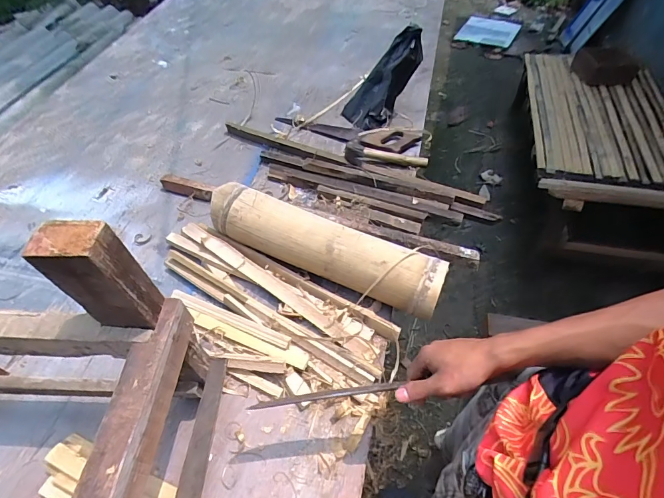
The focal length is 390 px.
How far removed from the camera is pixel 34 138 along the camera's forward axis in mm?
1078

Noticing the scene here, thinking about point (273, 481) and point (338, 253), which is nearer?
point (273, 481)

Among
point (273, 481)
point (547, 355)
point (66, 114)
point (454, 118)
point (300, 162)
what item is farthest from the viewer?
point (454, 118)

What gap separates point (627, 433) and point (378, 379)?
396 millimetres

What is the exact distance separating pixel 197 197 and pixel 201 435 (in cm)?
55.5

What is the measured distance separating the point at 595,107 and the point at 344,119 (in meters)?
1.734

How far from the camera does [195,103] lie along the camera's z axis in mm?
1166

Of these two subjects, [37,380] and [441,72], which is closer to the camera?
[37,380]

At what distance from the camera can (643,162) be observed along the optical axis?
174.2cm

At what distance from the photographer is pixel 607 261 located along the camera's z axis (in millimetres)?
1491

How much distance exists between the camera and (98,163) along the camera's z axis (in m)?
1.028

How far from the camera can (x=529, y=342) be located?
0.438 metres

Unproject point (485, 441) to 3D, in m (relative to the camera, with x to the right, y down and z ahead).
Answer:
(0.167, 0.210, 0.423)

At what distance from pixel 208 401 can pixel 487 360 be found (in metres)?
0.400

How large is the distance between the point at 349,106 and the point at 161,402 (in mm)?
922

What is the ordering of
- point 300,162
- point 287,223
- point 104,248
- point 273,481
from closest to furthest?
point 104,248, point 273,481, point 287,223, point 300,162

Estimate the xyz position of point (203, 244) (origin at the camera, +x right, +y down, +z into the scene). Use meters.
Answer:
(-0.270, -0.010, 0.813)

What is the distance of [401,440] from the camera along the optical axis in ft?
4.167

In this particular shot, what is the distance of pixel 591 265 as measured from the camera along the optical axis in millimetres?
1517

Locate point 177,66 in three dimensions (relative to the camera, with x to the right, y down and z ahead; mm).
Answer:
(-500, -590, 1252)

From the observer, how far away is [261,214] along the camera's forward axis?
771mm

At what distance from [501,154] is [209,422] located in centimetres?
211.9

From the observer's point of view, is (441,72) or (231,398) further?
(441,72)
